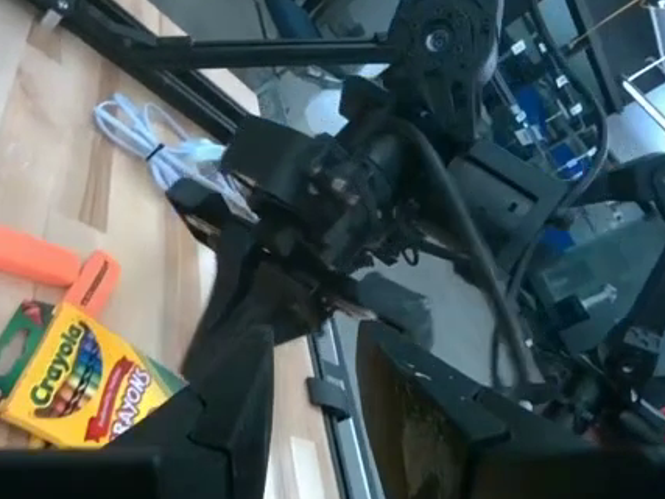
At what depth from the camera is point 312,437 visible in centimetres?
42.2

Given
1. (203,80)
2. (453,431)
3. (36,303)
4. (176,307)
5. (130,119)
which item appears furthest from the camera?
(203,80)

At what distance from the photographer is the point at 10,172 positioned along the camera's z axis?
0.990 ft

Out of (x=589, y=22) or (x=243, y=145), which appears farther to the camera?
(x=589, y=22)

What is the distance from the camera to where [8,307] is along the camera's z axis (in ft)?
0.836

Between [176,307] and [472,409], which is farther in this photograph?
[176,307]

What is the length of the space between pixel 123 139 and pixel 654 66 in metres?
5.694

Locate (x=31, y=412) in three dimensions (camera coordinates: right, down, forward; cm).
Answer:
(-14.1, 7.6, 22.0)

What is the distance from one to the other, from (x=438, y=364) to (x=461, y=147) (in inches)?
9.36

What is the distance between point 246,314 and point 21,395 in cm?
11.5

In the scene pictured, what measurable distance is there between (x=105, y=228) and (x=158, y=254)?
0.047 meters

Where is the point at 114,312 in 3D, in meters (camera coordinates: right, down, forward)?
(-0.142, 0.041, 0.314)

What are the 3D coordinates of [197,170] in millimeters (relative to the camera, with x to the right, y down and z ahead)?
(-124, -72, 450)

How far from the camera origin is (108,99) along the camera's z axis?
16.97 inches

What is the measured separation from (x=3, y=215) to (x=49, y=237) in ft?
0.096

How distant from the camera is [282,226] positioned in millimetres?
261

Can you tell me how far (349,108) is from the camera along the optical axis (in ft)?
1.075

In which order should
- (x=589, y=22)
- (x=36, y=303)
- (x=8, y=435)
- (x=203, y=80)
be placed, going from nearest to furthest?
1. (x=8, y=435)
2. (x=36, y=303)
3. (x=203, y=80)
4. (x=589, y=22)

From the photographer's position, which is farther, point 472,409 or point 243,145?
point 243,145

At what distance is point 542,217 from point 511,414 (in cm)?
24.4

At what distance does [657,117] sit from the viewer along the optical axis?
4859 millimetres

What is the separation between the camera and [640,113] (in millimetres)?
4974

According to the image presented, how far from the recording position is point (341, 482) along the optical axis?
1.395ft
